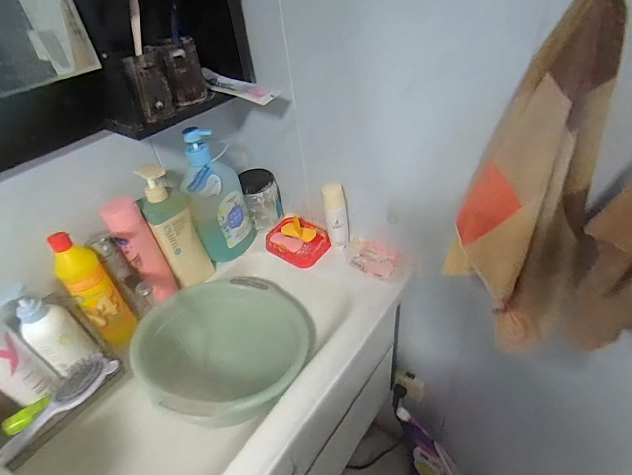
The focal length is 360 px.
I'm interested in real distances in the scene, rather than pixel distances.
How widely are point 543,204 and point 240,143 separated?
2.169ft

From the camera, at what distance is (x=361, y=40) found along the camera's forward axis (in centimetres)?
62.5

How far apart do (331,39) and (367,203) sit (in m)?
0.317

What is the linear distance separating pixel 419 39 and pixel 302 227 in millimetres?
439

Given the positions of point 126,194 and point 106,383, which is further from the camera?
point 126,194

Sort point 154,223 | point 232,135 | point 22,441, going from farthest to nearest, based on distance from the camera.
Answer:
point 232,135 > point 154,223 > point 22,441

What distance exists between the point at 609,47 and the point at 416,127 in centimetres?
29.8

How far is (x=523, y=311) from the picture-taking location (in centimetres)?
57.9

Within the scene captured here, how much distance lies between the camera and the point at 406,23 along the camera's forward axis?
22.57 inches

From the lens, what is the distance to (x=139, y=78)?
1.771 ft

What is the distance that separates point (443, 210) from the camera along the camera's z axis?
68.4 cm

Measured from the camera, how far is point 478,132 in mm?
560

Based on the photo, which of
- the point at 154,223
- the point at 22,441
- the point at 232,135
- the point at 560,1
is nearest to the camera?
the point at 560,1

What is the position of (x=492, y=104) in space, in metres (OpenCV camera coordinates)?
(0.251, -0.188, 0.518)

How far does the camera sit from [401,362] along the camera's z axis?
98.6 cm

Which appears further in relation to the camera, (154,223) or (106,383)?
(154,223)

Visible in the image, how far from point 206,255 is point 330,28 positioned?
494mm

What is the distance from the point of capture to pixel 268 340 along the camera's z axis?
731 millimetres

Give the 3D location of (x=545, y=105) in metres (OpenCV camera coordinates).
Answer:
(0.258, -0.148, 0.409)

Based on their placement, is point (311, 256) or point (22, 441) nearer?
point (22, 441)

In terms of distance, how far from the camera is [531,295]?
56.3 centimetres

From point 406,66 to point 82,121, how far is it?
53.1cm

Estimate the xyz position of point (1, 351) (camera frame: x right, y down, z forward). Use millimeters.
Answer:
(-445, 161, 515)
